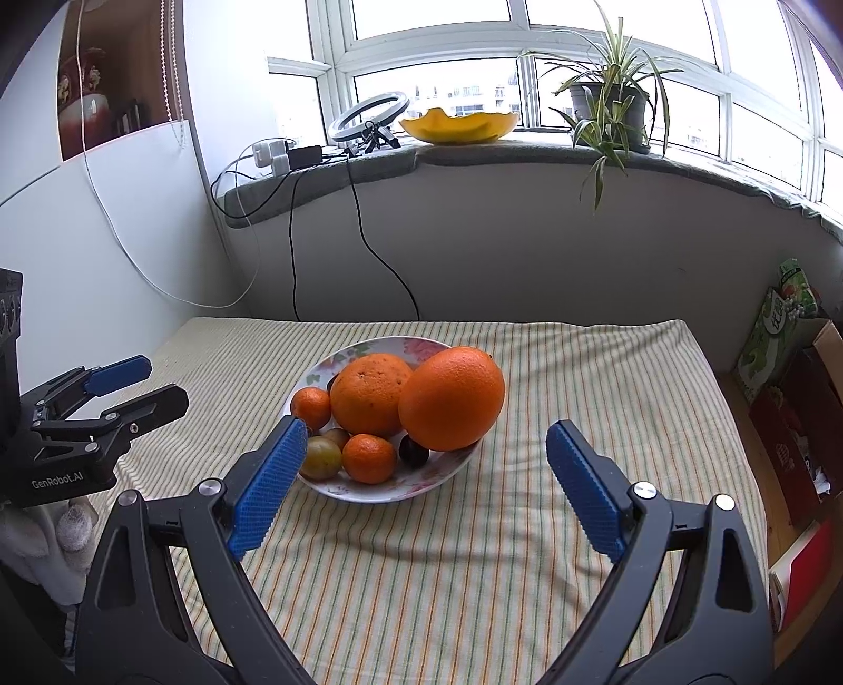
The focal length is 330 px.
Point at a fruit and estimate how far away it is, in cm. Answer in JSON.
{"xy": [452, 398], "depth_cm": 19.3}
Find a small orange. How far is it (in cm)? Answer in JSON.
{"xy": [370, 460], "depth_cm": 20.2}
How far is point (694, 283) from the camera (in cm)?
43.6
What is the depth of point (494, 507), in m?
0.205
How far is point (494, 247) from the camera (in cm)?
49.9
